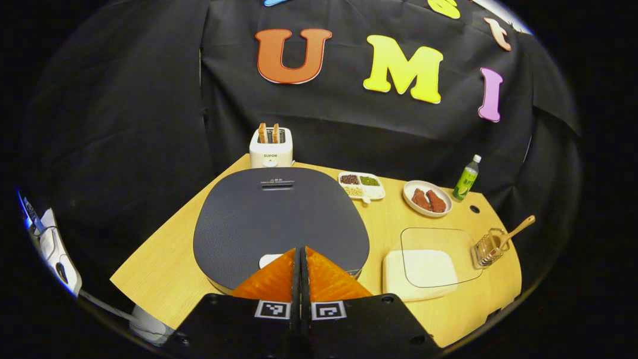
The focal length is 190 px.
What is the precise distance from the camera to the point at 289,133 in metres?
0.608

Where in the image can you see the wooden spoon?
(517, 230)

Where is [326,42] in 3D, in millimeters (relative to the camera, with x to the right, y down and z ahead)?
(39, -593, 542)

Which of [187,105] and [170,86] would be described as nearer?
[170,86]

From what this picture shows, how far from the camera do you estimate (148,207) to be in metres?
0.599

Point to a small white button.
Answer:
(268, 260)

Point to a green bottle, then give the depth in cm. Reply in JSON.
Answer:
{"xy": [467, 177], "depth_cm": 53.4}

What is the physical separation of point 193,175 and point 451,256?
108.0 centimetres

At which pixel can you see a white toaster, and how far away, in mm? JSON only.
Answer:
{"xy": [270, 148], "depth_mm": 480}

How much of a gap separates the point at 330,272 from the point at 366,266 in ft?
1.000

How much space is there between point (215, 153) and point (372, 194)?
75.6cm

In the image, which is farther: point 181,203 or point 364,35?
point 181,203

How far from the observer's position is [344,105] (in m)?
0.688

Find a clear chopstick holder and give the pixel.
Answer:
(487, 248)

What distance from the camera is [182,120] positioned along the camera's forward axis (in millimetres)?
619

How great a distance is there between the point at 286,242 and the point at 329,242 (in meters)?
0.043

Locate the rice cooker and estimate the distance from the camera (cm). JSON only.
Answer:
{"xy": [279, 220], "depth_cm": 20.0}

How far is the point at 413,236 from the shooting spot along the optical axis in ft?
1.446

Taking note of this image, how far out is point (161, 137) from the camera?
0.561 m

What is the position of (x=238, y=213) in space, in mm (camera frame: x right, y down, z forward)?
(-91, 45, 198)

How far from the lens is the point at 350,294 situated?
0.082 metres

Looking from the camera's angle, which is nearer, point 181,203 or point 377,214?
point 377,214

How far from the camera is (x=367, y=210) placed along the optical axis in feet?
1.741
